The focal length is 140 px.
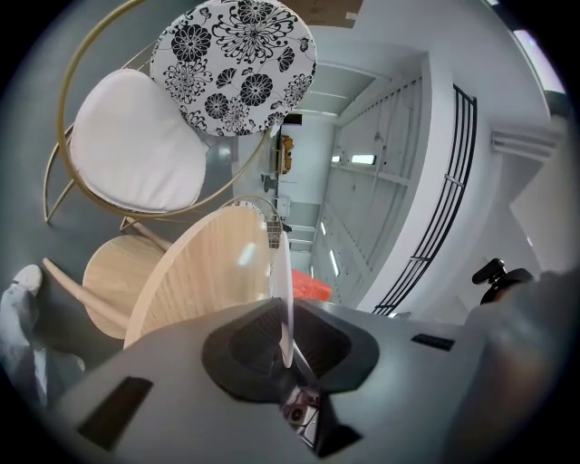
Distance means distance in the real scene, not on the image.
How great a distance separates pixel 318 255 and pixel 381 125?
4810 mm

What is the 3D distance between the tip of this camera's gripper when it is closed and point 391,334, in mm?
76

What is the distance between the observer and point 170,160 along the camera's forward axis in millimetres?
271

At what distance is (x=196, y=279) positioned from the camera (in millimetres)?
117

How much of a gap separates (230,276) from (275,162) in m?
5.62

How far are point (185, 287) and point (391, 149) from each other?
3.32 meters

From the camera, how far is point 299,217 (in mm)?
6327

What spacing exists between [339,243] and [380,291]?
215.6 cm

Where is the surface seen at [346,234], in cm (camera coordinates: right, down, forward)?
(170.8, 7.9, 374.4)

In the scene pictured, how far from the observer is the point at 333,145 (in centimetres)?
488.1

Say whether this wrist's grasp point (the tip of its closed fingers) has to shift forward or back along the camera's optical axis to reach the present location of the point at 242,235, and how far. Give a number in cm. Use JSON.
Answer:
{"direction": "forward", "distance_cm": 12.8}

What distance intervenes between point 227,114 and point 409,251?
263.5 centimetres

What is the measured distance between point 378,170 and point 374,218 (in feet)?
3.28

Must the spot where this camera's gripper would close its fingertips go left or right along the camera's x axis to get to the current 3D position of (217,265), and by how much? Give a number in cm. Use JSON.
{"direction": "left", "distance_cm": 9.5}

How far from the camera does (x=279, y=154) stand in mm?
4902

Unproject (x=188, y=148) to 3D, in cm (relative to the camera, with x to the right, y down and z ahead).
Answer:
(-29.7, -25.1, 32.0)

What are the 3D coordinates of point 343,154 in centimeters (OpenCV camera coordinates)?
(201.7, -274.1, 428.6)

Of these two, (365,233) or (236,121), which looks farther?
(365,233)

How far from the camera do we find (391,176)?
74.69 inches

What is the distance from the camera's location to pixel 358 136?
3.28 metres

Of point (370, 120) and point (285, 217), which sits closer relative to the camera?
point (370, 120)

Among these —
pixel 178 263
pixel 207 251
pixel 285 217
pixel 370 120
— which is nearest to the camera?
pixel 178 263

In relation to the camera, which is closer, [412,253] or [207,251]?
[207,251]

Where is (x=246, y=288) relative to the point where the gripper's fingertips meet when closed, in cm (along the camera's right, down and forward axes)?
(-9.4, 6.9, 16.5)

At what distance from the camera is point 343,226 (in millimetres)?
4053

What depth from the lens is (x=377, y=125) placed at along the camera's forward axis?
2.38 m

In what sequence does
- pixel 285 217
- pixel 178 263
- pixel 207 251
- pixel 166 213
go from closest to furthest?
pixel 178 263
pixel 207 251
pixel 166 213
pixel 285 217
